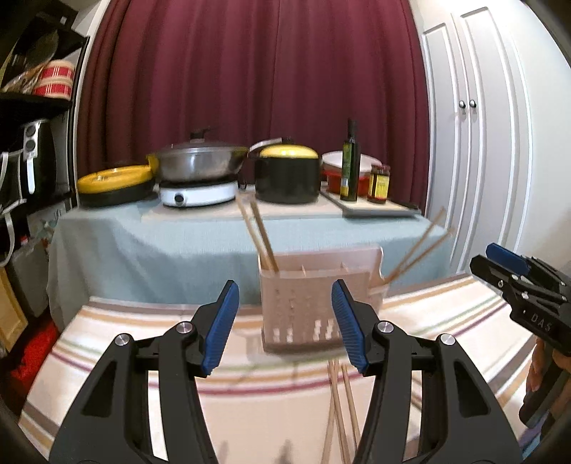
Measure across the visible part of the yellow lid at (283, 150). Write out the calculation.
True size: about 16.6 cm
Edges: (261, 150), (316, 152)
Size in the image = sqrt((316 - 261)^2 + (152 - 150)^2) = 55 px
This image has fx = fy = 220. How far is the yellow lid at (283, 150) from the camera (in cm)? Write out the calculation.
Depth = focal length * true size / size in the image = 220 * 16.6 / 55 = 66.4 cm
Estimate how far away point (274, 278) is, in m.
0.251
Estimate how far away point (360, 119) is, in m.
0.935
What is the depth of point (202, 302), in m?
0.503
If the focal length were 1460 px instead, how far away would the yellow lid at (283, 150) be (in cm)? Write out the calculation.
Depth = focal length * true size / size in the image = 1460 * 16.6 / 55 = 440.7 cm
